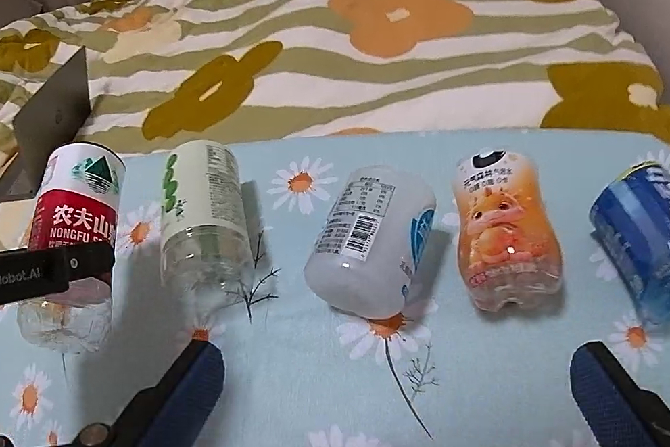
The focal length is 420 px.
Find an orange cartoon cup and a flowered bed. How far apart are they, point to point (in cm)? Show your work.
Orange cartoon cup: at (504, 233), depth: about 21.5 cm
Flowered bed: at (392, 24), depth: about 76.4 cm
Difference in the image plane: about 41.7 cm
Depth difference = 76.4 - 21.5 = 54.9 cm
Total distance = sqrt(difference in the image plane^2 + depth difference^2) = sqrt(41.7^2 + 54.9^2) = 68.9 cm
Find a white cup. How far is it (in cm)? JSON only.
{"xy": [372, 242], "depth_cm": 22.0}
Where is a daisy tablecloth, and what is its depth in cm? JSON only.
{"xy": [460, 443], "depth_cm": 21.1}
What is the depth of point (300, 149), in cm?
34.4
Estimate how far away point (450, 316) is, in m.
0.254
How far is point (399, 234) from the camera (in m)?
0.228
